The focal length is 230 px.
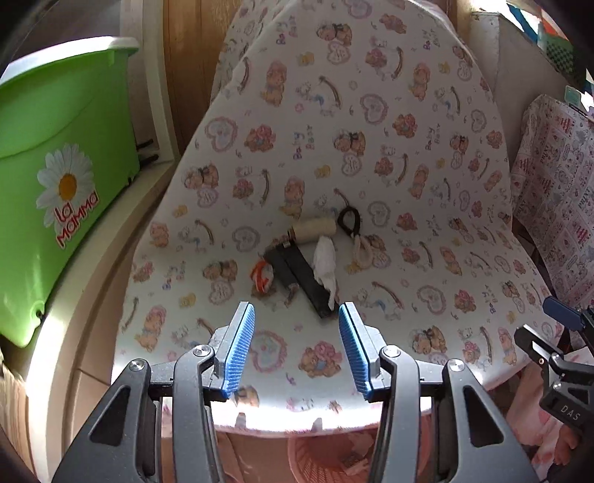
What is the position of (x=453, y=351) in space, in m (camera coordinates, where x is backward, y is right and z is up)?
(-0.157, 0.145, -0.095)

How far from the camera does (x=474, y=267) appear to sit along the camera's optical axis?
0.227 metres

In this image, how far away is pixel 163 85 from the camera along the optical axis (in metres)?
0.289

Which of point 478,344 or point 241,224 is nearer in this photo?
point 478,344

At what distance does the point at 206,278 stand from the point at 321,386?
15.0 centimetres

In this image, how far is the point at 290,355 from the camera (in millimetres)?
166

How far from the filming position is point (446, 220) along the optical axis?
11.42 inches

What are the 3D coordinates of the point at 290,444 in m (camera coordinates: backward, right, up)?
(-0.126, -0.004, -0.150)

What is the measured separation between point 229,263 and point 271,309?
0.071 metres

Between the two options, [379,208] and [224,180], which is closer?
[224,180]

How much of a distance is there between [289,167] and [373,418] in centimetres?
25.3

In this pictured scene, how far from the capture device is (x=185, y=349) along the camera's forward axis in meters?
0.163

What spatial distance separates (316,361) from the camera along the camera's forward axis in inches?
6.37

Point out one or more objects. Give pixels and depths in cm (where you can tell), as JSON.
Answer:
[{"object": "black ring", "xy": [350, 219]}, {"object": "red-and-white scrap", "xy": [262, 277], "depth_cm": 19.9}, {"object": "bear-print cloth", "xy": [371, 178], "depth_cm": 25.7}, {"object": "cream spool", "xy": [314, 230], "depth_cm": 24.5}, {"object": "green tub", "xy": [56, 178]}, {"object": "crumpled white tissue", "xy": [326, 263], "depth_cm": 19.1}]

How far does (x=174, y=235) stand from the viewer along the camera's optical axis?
9.82 inches

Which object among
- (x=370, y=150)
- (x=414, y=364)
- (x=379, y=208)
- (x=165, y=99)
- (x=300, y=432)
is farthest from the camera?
(x=165, y=99)

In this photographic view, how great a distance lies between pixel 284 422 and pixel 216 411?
0.165ft

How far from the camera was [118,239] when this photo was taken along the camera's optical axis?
0.241 m
